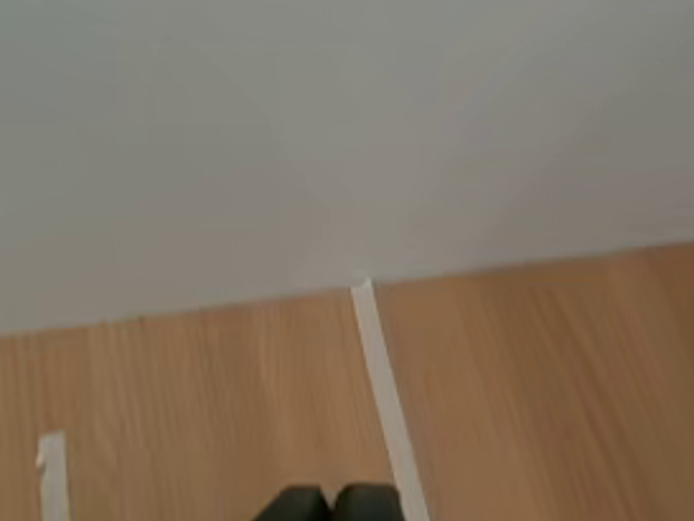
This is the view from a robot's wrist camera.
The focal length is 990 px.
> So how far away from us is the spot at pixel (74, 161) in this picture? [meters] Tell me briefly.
In this image, the depth of the spot at pixel (74, 161) is roughly 0.409 meters.
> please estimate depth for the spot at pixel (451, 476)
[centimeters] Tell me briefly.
The spot at pixel (451, 476) appears at a camera distance of 48.9 centimeters.
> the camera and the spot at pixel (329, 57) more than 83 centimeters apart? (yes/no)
No.
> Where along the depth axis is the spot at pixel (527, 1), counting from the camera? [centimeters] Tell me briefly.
Along the camera's viewing axis, the spot at pixel (527, 1) is 37.5 centimeters out.
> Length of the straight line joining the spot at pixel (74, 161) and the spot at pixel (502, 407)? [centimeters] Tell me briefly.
Going straight from the spot at pixel (74, 161) to the spot at pixel (502, 407) covers 24.5 centimeters.
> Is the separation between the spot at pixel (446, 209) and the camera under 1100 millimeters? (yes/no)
Yes.
